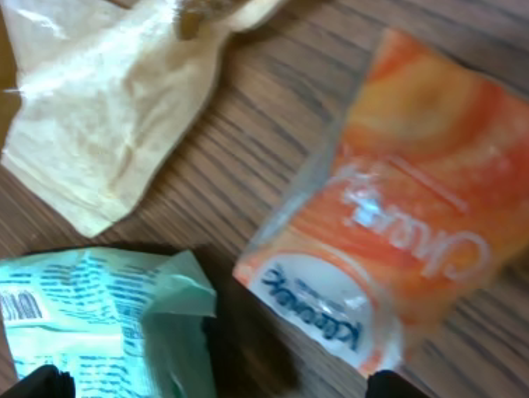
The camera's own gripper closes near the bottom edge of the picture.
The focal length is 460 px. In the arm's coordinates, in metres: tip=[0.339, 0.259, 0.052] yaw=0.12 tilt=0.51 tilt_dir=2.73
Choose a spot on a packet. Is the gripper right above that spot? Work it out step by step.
Packet: pixel (109, 339)
Where the gripper would land: (308, 302)
Error right in the picture: about -0.067 m
Error up in the picture: about -0.018 m
Picture right, in the arm's axes = (cos(yaw), sin(yaw)) = (cos(0.12), sin(0.12)) = (0.993, 0.120)
Picture up, in the arm's axes = (-sin(yaw), cos(yaw)) = (-0.120, 0.993)
Move = error right * picture right + error up * picture up = -0.067 * (0.993, 0.120) + (-0.018) * (-0.120, 0.993) = (-0.064, -0.026) m
New position = tip + move = (0.339, 0.259) + (-0.064, -0.026) = (0.275, 0.233) m
Length of the move = sqrt((-0.064)^2 + (-0.026)^2) = 0.069 m
Lined up (within 0.02 m)? 0.069 >= 0.02, so no
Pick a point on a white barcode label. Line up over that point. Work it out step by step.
White barcode label: pixel (23, 309)
Where the gripper would land: (308, 302)
Error right in the picture: about -0.113 m
Error up in the picture: about -0.015 m
Picture right, in the arm's axes = (cos(yaw), sin(yaw)) = (cos(0.12), sin(0.12)) = (0.993, 0.120)
Picture up, in the arm's axes = (-sin(yaw), cos(yaw)) = (-0.120, 0.993)
Move = error right * picture right + error up * picture up = -0.113 * (0.993, 0.120) + (-0.015) * (-0.120, 0.993) = (-0.110, -0.028) m
New position = tip + move = (0.339, 0.259) + (-0.110, -0.028) = (0.229, 0.231) m
Length of the move = sqrt((-0.110)^2 + (-0.028)^2) = 0.114 m
Lined up before the move (within 0.02 m)? 0.114 >= 0.02, so no
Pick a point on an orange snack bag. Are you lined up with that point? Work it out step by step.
Orange snack bag: pixel (454, 170)
Where the gripper would land: (308, 302)
Error right in the picture: about 0.039 m
Error up in the picture: about 0.046 m
Picture right, in the arm's axes = (cos(yaw), sin(yaw)) = (cos(0.12), sin(0.12)) = (0.993, 0.120)
Picture up, in the arm's axes = (-sin(yaw), cos(yaw)) = (-0.120, 0.993)
Move = error right * picture right + error up * picture up = 0.039 * (0.993, 0.120) + 0.046 * (-0.120, 0.993) = (0.033, 0.050) m
New position = tip + move = (0.339, 0.259) + (0.033, 0.050) = (0.372, 0.309) m
Length of the move = sqrt(0.033^2 + 0.050^2) = 0.060 m
Lined up (within 0.02 m)? 0.060 >= 0.02, so no
